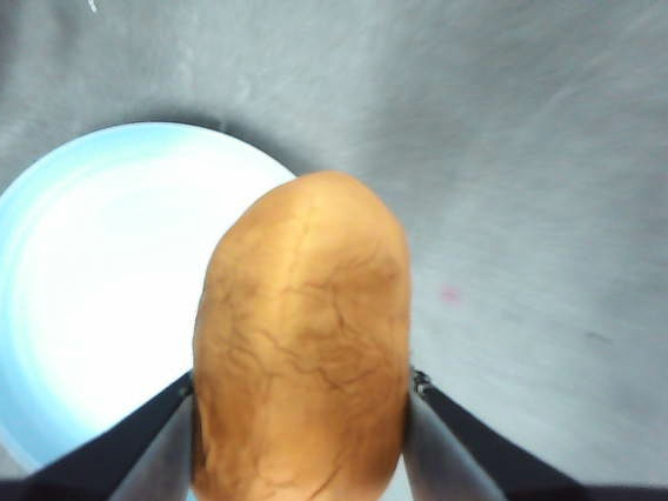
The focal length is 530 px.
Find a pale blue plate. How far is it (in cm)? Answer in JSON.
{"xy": [88, 258], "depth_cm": 28.6}
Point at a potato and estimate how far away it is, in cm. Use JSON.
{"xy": [300, 346], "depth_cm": 10.0}
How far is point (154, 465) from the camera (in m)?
0.095
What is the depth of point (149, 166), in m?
0.278
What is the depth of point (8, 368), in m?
0.278
